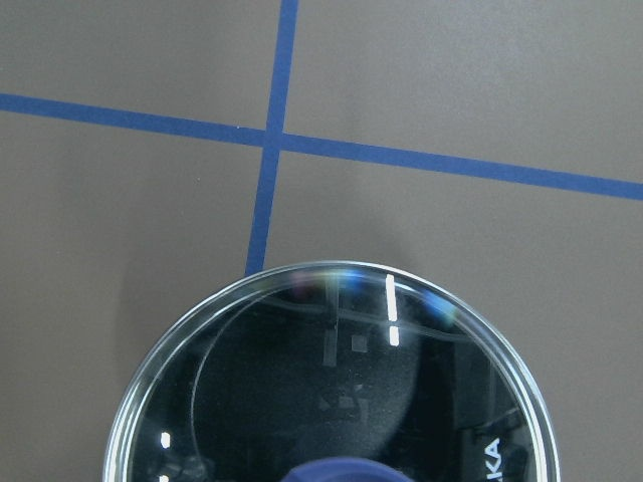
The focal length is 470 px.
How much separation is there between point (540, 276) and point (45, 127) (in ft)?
0.989

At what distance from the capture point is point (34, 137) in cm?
27.0

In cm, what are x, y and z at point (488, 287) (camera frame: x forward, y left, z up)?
(27.2, -9.8, -2.6)

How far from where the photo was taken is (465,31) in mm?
277

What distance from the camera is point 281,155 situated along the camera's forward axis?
0.895 ft

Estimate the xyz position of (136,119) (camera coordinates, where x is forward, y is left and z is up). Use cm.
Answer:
(27.2, 10.8, 7.2)

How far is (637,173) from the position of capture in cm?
27.6

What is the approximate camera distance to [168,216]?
10.64 inches

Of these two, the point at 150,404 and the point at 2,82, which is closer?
the point at 150,404

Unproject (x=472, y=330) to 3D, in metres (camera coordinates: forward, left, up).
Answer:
(0.225, -0.073, -0.042)

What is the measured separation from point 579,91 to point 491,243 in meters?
0.105

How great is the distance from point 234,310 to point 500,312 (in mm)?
153

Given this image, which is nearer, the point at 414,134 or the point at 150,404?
the point at 150,404

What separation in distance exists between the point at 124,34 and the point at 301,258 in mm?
168

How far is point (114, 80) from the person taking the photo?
27.2cm

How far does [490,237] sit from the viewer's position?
10.76 inches

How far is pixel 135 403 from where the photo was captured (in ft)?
0.700

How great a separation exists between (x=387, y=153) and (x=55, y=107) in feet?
0.640

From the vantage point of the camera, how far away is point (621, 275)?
0.274 meters

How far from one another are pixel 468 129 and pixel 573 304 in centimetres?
12.0
